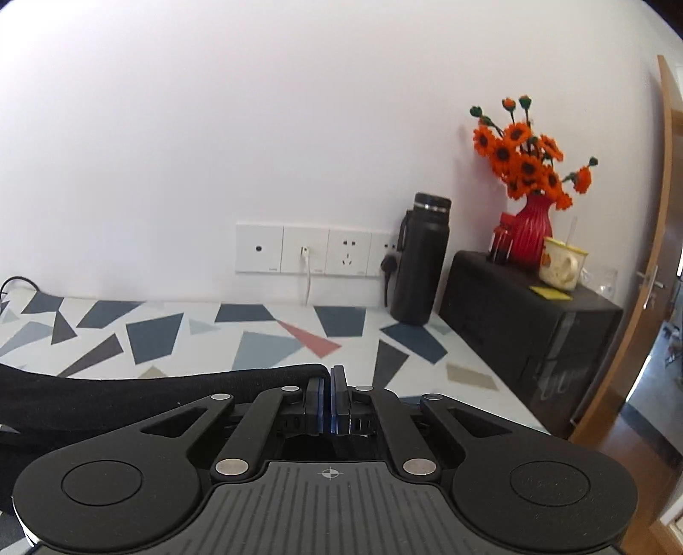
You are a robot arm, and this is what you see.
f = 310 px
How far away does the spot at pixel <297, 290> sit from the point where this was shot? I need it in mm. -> 631 millimetres
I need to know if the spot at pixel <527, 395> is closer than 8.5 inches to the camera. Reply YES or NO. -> NO
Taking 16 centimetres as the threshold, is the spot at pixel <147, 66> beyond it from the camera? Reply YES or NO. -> YES
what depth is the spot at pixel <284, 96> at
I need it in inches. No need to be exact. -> 19 inches
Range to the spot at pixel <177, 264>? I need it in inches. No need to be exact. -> 22 inches
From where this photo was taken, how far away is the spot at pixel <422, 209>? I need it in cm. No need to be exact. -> 53 centimetres
